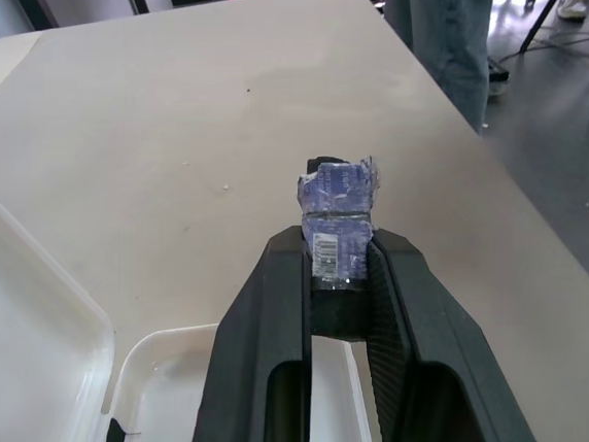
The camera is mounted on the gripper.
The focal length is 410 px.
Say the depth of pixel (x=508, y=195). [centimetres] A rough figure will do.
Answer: around 21 centimetres
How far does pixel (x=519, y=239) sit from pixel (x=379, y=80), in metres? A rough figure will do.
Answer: around 0.19 metres
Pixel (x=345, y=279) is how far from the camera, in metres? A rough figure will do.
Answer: around 0.08 metres
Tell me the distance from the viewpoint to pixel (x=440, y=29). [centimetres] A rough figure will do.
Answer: around 84 centimetres
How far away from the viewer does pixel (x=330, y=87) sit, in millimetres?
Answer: around 330 millimetres
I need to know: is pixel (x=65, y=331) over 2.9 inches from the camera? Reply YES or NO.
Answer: YES
